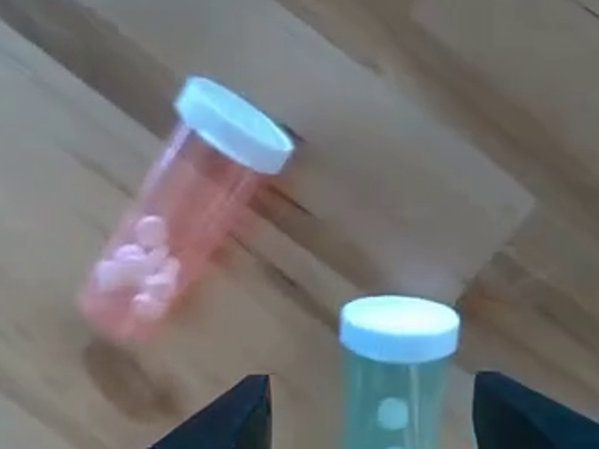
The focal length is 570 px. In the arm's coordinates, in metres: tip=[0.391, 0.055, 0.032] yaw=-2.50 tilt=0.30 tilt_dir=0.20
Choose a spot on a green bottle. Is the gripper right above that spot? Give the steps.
Green bottle: pixel (391, 426)
Spot straight below the gripper: (398, 366)
Gap right in the picture ≈ -0.004 m
Gap up in the picture ≈ -0.021 m
Picture right, in the arm's axes = (cos(yaw), sin(yaw)) = (cos(-2.50), sin(-2.50)) = (-0.801, -0.598)
Picture up, in the arm's axes = (-sin(yaw), cos(yaw)) = (0.598, -0.801)
Move = gap right × picture right + gap up × picture up = -0.004 × (-0.801, -0.598) + (-0.021) × (0.598, -0.801) = (-0.009, 0.019) m
New position = tip + move = (0.391, 0.055) + (-0.009, 0.019) = (0.382, 0.074) m
Length of the move = √((-0.009)² + 0.019²) = 0.021 m
Lined up (within 0.02 m)? 0.021 ≥ 0.02, so no
